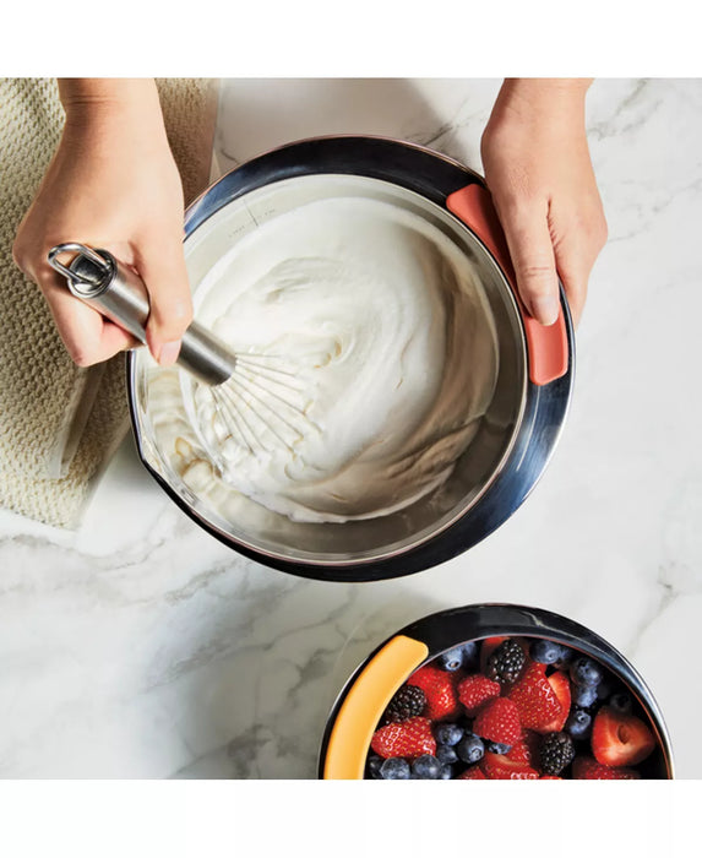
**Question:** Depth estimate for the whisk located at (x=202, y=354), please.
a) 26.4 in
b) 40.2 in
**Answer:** a) 26.4 in

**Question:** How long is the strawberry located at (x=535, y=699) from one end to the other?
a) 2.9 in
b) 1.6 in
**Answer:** b) 1.6 in

